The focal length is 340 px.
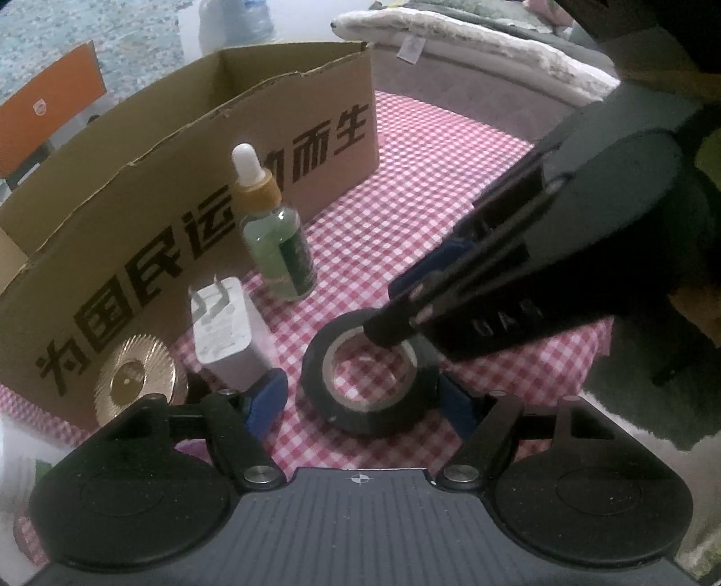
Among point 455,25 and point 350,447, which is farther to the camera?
point 455,25

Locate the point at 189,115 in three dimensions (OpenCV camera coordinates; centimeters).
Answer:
(-18.6, -19.7, 29.0)

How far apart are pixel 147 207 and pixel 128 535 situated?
144 millimetres

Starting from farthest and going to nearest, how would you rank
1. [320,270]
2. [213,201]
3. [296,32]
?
[296,32]
[320,270]
[213,201]

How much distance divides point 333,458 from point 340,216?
163mm

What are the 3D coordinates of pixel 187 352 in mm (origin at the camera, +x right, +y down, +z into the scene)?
(-107, 33, 186)

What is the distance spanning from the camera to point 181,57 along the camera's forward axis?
46.03 inches

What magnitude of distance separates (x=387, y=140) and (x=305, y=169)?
0.13 metres

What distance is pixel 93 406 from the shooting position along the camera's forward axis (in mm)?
151

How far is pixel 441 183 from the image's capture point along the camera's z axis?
0.827 feet

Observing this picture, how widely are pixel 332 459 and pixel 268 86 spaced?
188 mm

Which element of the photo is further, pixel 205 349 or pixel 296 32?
pixel 296 32

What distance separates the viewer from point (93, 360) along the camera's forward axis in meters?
0.14

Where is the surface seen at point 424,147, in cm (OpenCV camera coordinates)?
(5.6, -14.0, 28.8)

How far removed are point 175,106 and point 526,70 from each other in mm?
503

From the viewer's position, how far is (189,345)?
18.8 centimetres

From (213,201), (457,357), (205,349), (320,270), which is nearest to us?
(457,357)

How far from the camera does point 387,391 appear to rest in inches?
6.21

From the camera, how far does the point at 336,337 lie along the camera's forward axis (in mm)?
163

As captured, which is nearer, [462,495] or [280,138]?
[462,495]

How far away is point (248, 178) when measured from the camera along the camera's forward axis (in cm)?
14.0

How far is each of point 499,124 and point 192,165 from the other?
578mm

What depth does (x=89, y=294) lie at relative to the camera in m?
0.13
